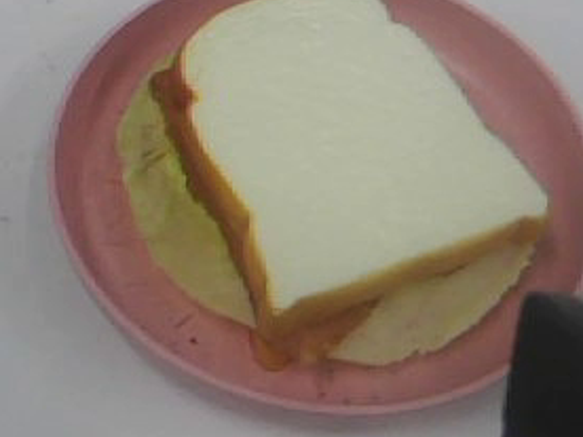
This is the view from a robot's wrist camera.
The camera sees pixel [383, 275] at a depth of 35.6 cm.
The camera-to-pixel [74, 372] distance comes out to 37.9 cm.
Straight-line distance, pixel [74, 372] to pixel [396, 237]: 12.3 cm.
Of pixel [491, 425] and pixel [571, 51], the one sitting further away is pixel [571, 51].
